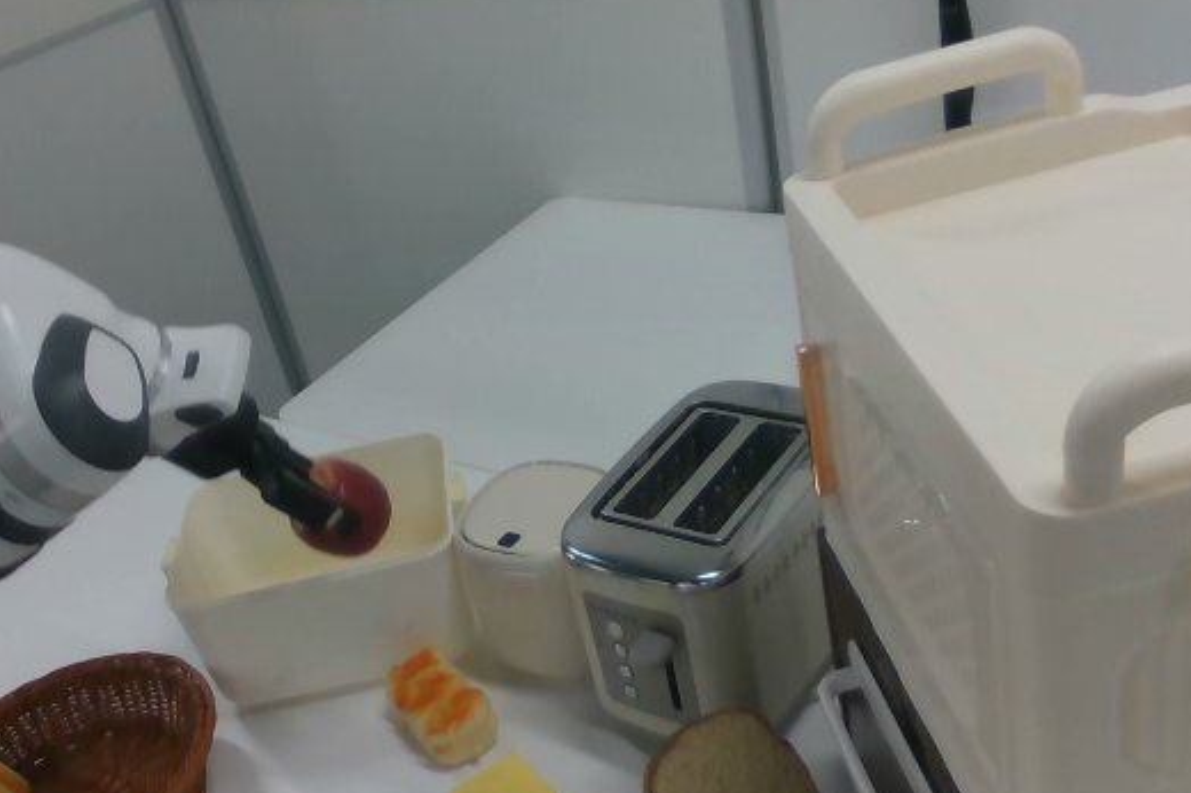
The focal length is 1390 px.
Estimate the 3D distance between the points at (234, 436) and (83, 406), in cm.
17.9
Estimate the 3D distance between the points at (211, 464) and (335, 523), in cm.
11.5
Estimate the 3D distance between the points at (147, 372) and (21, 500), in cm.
13.6
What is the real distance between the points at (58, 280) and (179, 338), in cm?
9.6
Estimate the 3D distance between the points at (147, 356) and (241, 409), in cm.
9.2
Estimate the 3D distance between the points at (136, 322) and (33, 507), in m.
0.165
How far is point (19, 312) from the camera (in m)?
0.881
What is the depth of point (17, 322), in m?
0.878
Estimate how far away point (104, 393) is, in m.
0.871
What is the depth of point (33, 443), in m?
0.848
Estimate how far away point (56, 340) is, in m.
0.879
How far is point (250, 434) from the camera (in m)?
1.032
